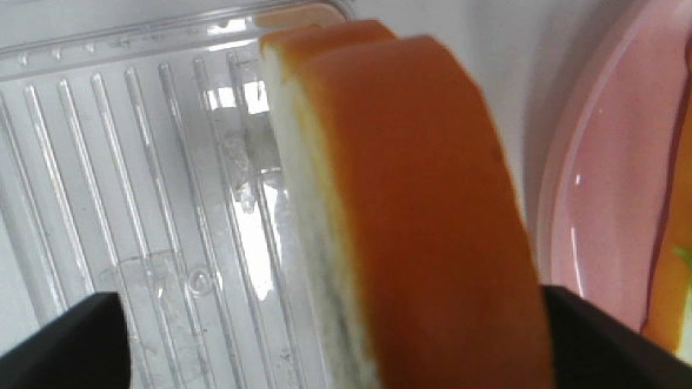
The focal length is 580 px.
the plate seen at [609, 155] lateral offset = 9.5cm right
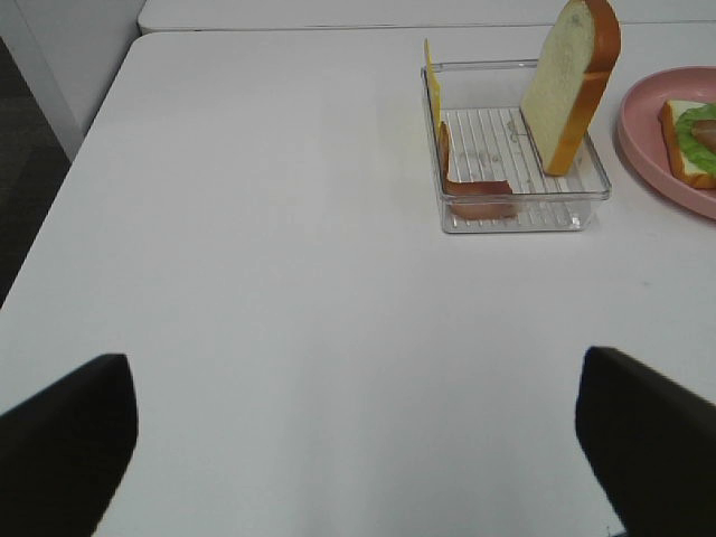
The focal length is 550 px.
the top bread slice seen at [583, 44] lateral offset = 18.6cm right
